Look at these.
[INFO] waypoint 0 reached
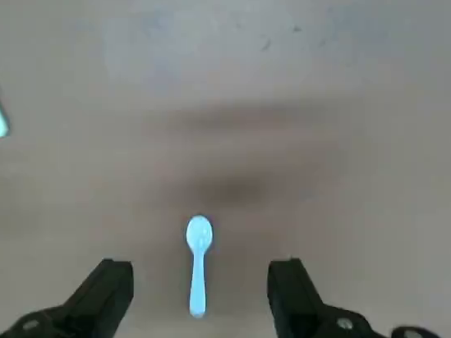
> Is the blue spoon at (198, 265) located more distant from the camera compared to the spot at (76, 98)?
yes
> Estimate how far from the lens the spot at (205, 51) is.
13.4 inches
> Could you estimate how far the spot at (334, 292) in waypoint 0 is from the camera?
17.3 inches
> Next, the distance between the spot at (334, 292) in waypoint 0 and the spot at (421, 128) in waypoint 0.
9.5 inches
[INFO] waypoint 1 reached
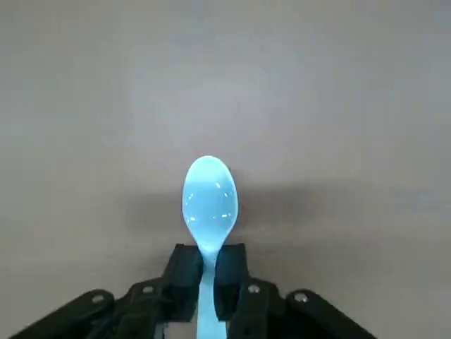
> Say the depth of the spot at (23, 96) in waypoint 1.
8.2 inches
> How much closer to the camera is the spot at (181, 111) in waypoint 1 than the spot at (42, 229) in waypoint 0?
7.8 inches
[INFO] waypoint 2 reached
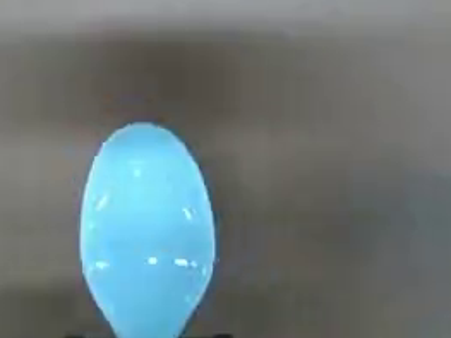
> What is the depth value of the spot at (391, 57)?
7.8 inches
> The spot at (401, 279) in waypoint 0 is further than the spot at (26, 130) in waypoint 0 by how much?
2.7 inches
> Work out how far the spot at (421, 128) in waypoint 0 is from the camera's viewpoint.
14.5 inches
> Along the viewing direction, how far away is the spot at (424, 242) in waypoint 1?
8.4 inches
